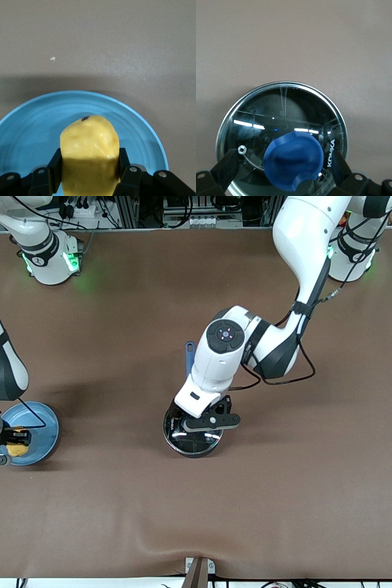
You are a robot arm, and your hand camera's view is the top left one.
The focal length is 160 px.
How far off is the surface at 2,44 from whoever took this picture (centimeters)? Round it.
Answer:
17
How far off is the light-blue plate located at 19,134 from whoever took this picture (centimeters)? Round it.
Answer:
17
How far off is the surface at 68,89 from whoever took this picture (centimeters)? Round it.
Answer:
18
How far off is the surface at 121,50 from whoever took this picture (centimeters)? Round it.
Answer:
17
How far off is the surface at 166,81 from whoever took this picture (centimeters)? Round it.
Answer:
18
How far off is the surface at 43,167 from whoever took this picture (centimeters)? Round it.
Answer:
12
